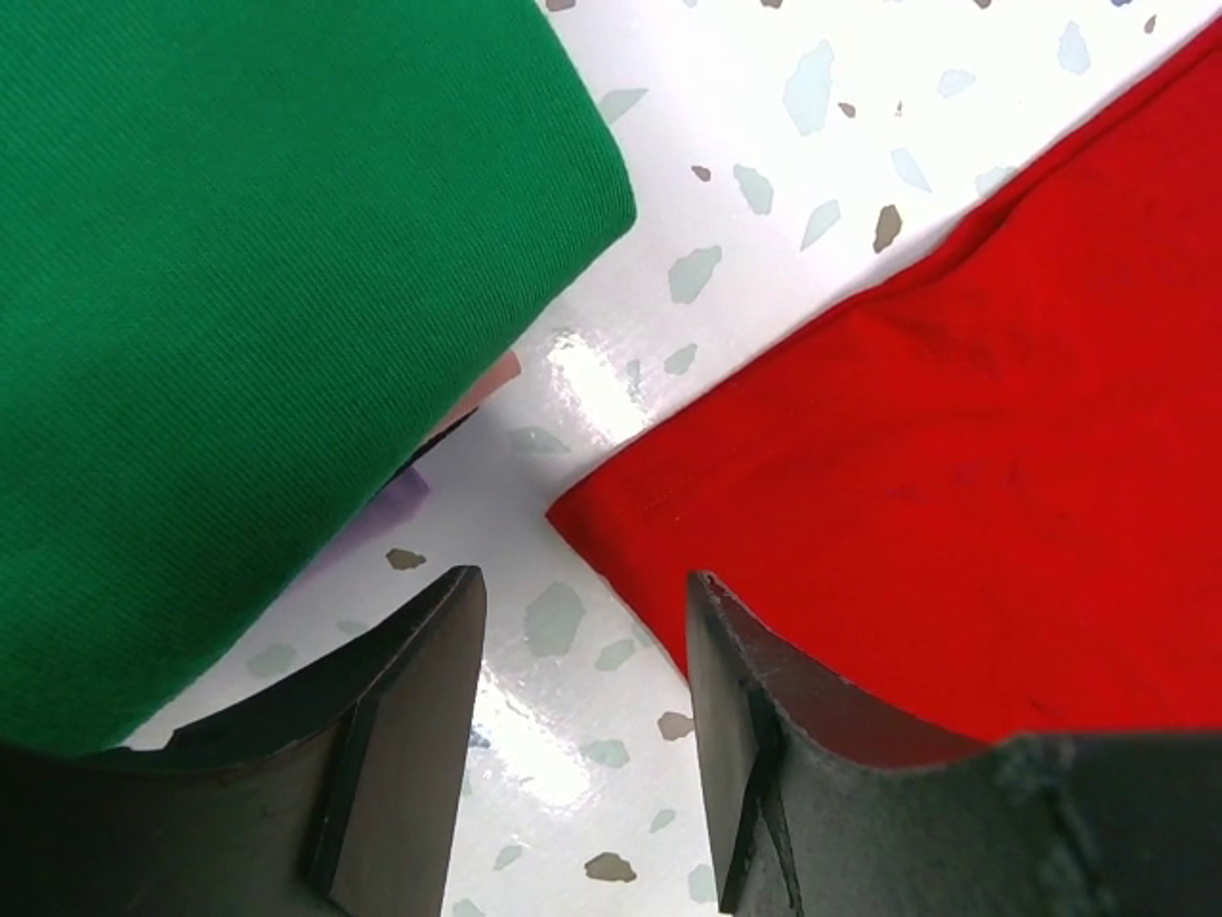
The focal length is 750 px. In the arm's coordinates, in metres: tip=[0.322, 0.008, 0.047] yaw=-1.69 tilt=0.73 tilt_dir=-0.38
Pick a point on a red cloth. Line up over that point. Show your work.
Red cloth: pixel (957, 488)
Going straight down, the gripper lands at: (554, 542)
Error right in the image ≈ 0.114 m
Error up in the image ≈ 0.011 m
Image right, in the arm's axes = (cos(yaw), sin(yaw)) = (cos(-1.69), sin(-1.69)) = (-0.119, -0.993)
Image up, in the arm's axes = (-sin(yaw), cos(yaw)) = (0.993, -0.119)
Move = error right × image right + error up × image up = 0.114 × (-0.119, -0.993) + 0.011 × (0.993, -0.119) = (-0.003, -0.115) m
New position = tip + move = (0.322, 0.008) + (-0.003, -0.115) = (0.319, -0.107) m
Distance to move = √((-0.003)² + (-0.115)²) = 0.115 m
Lined up before moving (within 0.02 m)? 0.115 ≥ 0.02, so no
